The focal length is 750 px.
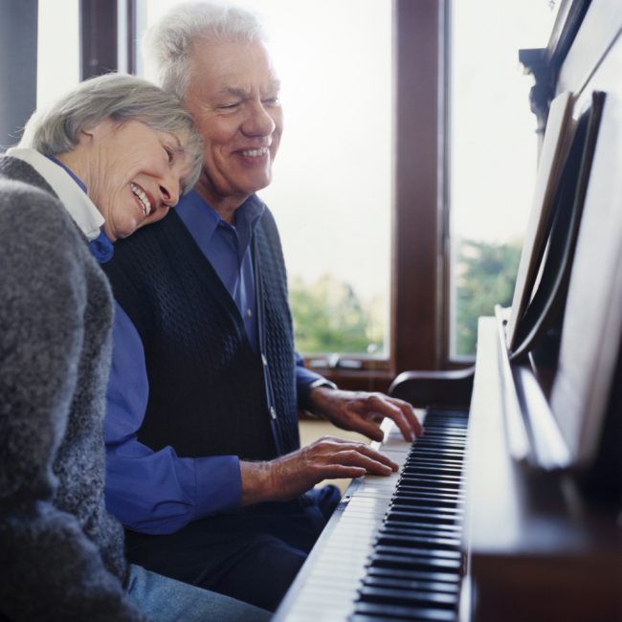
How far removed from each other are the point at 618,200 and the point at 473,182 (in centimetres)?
181

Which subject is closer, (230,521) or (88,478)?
(88,478)

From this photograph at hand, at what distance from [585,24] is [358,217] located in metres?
1.46

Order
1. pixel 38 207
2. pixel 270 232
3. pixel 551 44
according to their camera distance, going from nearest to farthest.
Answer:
1. pixel 38 207
2. pixel 551 44
3. pixel 270 232

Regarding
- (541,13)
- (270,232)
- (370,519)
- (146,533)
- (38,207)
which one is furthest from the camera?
(541,13)

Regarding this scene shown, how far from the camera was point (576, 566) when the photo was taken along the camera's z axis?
1.52ft

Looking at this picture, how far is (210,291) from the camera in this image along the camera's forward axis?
143cm

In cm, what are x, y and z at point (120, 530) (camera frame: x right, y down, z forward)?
(-26, 30, 103)

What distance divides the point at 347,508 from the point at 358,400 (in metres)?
0.63

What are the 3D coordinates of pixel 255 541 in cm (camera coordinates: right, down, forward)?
(-9, 38, 125)

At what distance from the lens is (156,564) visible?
121 cm

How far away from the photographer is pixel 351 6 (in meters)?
2.55

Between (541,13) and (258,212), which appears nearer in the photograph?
(258,212)

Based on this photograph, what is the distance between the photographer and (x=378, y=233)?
2.59 m

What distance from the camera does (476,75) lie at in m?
2.46

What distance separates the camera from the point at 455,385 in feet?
5.48

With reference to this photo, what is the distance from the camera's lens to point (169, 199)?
4.03 ft

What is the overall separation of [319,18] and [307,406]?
4.85 ft

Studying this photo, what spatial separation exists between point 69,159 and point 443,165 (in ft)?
5.37

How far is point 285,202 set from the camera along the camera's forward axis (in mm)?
2668

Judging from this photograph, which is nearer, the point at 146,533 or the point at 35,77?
the point at 146,533

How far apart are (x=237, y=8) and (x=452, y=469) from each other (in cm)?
106

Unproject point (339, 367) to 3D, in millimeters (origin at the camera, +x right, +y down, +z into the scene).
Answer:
(99, 199, 2611)
